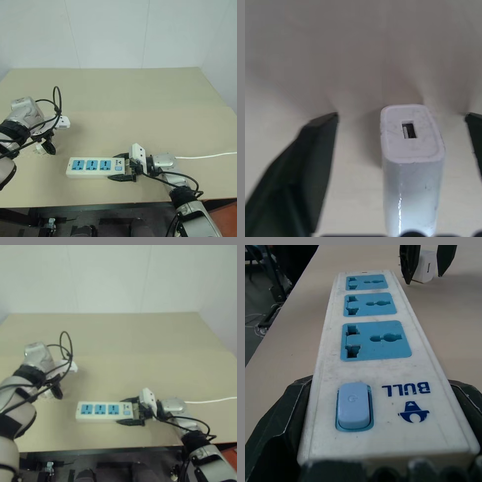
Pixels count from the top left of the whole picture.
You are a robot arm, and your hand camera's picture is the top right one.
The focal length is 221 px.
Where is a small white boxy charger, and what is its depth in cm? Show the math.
Pixel: (411, 161)
Endpoints: (382, 172), (442, 169)
Size in the image = sqrt((442 - 382)^2 + (172 - 169)^2) = 60 px
Real size ≈ 2.1 cm
Depth = focal length * real size / size in the image = 221 * 2.1 / 60 = 7.7 cm
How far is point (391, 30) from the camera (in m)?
0.085
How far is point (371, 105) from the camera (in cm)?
10.1
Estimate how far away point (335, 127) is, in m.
0.097
